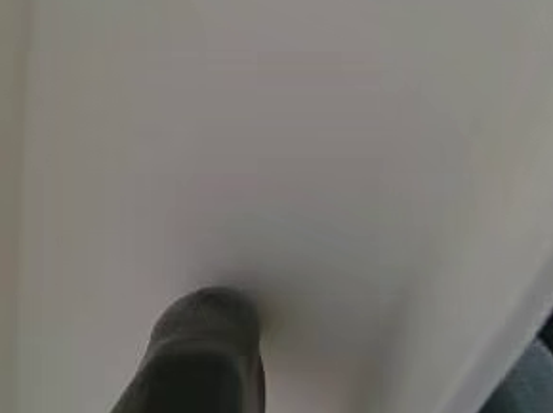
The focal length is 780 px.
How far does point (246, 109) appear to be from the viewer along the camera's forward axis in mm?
92

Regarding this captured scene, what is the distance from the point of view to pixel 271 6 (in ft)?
0.28

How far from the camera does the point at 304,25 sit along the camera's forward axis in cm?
8.5

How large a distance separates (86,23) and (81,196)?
2.4cm

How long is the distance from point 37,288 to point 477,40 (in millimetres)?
74

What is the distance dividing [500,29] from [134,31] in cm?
4.2

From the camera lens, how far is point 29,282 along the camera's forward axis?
0.385 feet

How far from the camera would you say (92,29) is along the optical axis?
0.10 m

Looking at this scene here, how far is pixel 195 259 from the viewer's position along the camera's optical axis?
4.08 inches

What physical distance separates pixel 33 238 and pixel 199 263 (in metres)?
0.03

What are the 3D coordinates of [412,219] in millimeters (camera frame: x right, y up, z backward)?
(16, -2, -90)

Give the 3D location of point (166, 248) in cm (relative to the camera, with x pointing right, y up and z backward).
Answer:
(-1.5, -0.6, -10.5)

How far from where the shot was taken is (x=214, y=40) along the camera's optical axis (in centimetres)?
9.0

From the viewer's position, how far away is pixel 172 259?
105 millimetres

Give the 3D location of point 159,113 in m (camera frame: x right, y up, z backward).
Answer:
(-0.014, 0.011, -0.097)

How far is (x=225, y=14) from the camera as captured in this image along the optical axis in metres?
0.09
